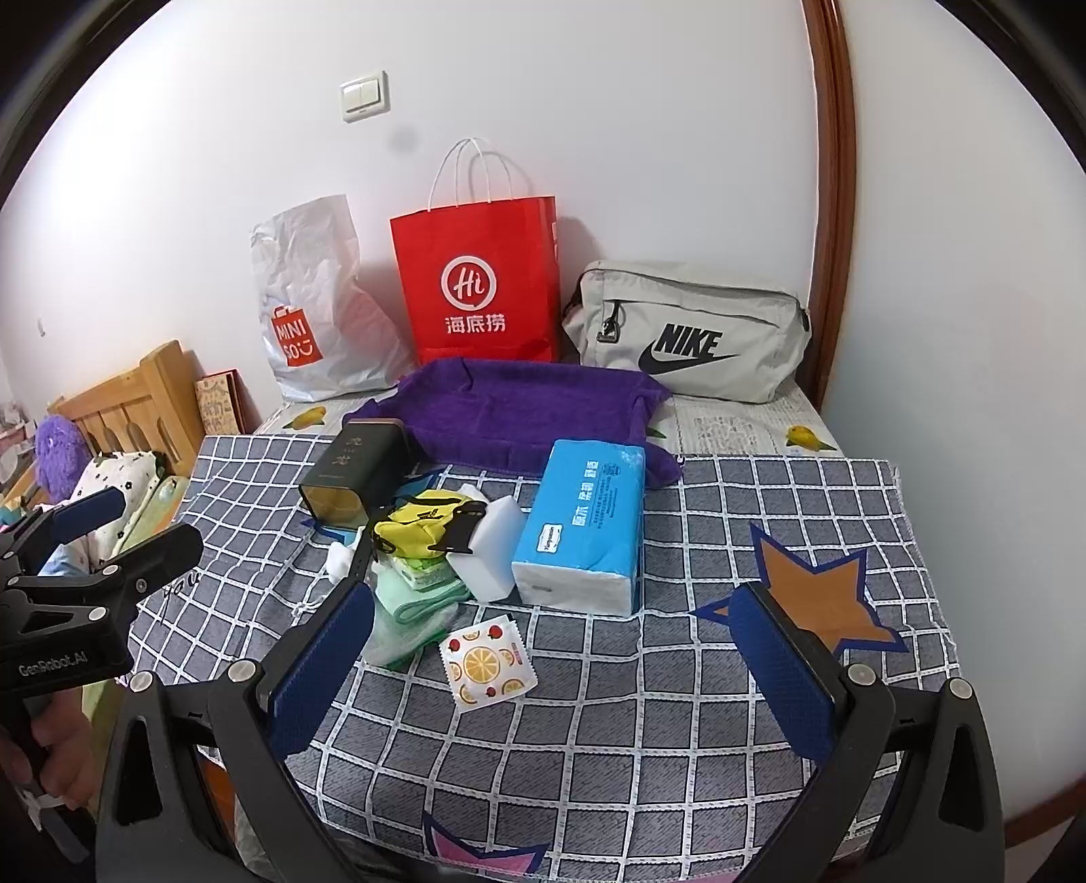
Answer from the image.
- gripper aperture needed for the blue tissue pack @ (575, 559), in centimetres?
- approx. 8.8 cm
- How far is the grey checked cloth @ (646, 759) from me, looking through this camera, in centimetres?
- approx. 21.2 cm
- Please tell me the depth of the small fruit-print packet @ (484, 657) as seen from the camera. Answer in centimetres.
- approx. 28.2 cm
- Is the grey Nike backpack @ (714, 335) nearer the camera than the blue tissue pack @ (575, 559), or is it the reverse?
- the blue tissue pack
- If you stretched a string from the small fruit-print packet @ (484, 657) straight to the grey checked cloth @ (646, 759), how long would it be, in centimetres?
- approx. 13.8 cm
